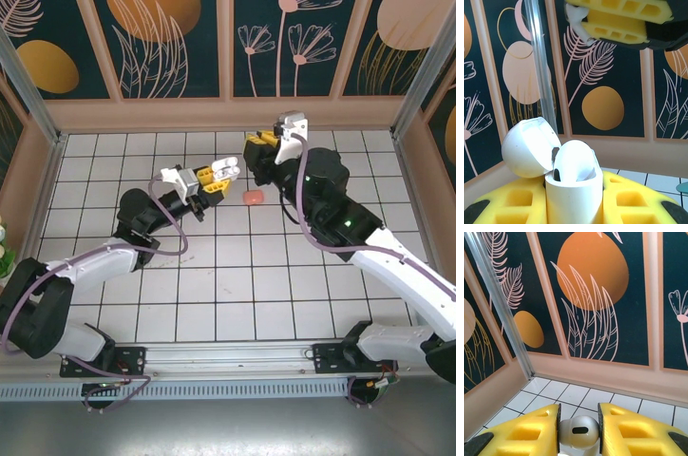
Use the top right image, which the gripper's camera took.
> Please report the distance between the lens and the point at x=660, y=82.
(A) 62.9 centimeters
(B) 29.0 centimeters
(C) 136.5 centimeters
A
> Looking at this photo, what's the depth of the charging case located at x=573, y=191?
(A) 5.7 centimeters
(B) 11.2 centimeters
A
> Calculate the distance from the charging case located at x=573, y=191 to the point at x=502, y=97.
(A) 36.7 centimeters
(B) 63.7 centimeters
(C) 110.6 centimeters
B
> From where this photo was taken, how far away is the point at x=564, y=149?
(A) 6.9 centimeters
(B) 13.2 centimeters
A
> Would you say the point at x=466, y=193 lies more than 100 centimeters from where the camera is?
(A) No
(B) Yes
A
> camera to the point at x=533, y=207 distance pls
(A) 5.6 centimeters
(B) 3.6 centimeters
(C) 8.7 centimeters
A
